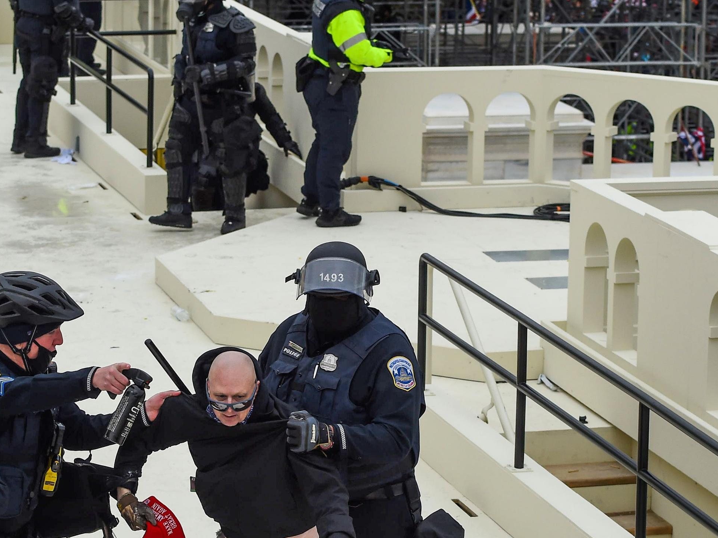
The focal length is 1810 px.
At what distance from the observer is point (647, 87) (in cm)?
1269

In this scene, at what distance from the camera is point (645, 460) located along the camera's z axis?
6778 mm

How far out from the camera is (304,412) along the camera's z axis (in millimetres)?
5365

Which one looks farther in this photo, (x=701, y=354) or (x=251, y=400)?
(x=701, y=354)

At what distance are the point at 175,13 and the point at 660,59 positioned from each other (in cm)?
1756

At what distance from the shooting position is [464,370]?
31.3 ft

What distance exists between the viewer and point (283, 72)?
13.6 m

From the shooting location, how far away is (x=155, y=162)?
1421 cm

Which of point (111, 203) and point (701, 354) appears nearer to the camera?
point (701, 354)

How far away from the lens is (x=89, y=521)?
559cm

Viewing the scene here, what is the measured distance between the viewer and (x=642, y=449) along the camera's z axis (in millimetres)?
6741

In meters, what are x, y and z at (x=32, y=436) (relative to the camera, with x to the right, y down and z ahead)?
(-0.99, 0.51, 5.46)

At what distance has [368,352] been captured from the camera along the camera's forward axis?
221 inches

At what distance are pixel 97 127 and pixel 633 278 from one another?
6725mm

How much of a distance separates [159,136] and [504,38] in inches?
656

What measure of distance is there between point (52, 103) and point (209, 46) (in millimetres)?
4017

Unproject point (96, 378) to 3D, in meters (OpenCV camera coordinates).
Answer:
(-0.76, 0.32, 5.25)

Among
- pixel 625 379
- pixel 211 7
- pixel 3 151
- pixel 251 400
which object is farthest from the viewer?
pixel 3 151

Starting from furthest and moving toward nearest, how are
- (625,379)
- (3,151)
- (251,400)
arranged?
(3,151) → (625,379) → (251,400)

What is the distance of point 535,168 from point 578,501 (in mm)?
5812

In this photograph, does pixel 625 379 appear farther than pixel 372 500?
Yes

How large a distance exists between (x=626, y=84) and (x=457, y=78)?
1198 mm

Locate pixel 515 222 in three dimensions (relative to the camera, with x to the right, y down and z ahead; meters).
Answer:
(1.09, -0.33, 12.61)
